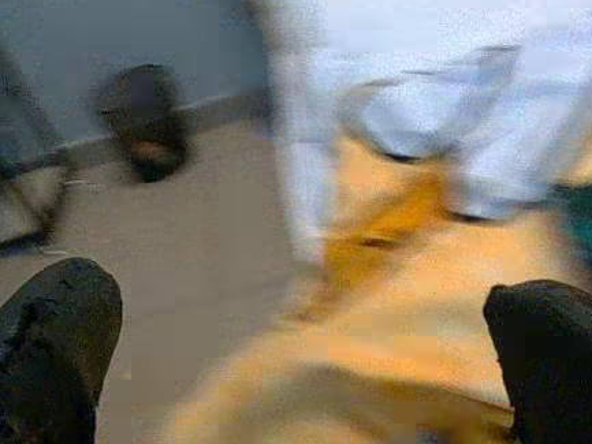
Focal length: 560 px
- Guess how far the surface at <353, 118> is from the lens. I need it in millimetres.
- around 407 mm
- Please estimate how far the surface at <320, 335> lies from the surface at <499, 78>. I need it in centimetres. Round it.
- around 19 cm
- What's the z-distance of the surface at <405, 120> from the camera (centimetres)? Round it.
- around 36 cm
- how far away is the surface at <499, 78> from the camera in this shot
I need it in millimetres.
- around 321 mm
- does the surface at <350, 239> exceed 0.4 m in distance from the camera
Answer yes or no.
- no
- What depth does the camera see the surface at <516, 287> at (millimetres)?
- around 99 mm
